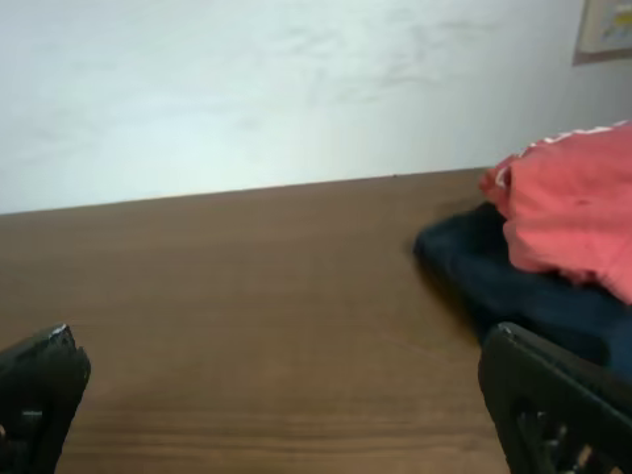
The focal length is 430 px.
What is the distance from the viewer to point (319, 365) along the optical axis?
0.338 m

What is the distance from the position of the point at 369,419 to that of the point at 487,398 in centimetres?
21.5

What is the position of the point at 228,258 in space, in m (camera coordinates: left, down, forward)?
(0.100, 0.025, 0.481)

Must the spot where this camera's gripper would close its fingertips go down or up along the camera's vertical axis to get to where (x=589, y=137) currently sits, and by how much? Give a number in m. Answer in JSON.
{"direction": "up", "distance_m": 0.110}

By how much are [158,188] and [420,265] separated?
1.338ft

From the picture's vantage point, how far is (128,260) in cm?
49.7

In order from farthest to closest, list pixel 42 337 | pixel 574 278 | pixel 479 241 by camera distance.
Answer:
pixel 479 241 > pixel 574 278 > pixel 42 337

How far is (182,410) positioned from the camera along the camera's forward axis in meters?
0.309

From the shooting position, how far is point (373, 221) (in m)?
0.524

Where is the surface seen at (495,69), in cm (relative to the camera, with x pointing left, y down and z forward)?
(-22.6, -21.2, 55.7)

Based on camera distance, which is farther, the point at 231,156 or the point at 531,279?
the point at 231,156

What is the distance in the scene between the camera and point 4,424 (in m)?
0.068

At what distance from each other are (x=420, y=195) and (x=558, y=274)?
274 mm

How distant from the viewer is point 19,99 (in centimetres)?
55.7

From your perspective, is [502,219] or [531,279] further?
[502,219]

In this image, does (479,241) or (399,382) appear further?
(479,241)

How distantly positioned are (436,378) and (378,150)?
368mm

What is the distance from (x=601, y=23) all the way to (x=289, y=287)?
1.578ft

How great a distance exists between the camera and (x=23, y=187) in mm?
626

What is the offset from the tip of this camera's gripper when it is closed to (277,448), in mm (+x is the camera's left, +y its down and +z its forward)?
(18, 105, 185)

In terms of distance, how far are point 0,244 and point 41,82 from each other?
0.232 metres

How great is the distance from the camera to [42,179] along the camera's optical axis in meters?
0.621

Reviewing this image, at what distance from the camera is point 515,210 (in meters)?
0.337

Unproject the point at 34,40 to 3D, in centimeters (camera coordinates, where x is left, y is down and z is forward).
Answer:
(36.3, -25.5, 51.9)

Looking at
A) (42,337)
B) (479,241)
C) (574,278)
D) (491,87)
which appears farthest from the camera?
(491,87)

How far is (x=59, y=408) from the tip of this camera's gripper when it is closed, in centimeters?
4.6

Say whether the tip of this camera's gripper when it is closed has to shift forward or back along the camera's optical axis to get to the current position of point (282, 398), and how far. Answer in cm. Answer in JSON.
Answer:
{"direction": "forward", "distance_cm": 21.8}
